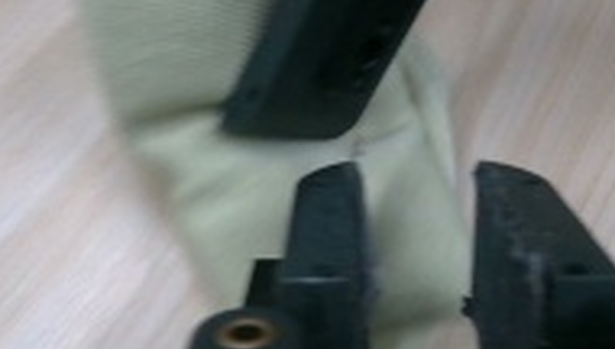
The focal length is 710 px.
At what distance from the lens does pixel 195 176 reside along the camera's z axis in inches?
5.19

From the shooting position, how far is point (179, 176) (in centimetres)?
13.5

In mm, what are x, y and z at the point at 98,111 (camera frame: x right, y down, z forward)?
(-44, -13, 153)

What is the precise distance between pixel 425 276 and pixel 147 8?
0.217ft

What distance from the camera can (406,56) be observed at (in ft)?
0.506

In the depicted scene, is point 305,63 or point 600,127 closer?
point 305,63

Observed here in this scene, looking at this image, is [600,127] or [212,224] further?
[600,127]

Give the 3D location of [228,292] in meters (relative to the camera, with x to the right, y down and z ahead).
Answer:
(-0.014, 0.021, 0.127)

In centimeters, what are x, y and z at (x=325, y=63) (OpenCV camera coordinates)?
(0.3, -2.0, 12.5)

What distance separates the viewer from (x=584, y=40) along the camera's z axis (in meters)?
0.167

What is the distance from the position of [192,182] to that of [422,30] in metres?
0.069

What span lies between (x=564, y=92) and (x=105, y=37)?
0.102 meters

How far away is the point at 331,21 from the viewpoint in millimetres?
121

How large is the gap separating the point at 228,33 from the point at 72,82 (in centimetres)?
4.9

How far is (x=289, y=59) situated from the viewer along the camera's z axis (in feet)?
0.401

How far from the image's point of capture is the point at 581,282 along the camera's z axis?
68 millimetres

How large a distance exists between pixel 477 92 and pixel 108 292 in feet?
0.295

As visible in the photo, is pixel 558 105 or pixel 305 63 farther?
pixel 558 105

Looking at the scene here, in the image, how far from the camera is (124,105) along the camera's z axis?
0.427 ft

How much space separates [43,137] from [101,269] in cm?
3.3

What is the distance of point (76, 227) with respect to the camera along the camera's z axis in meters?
0.141
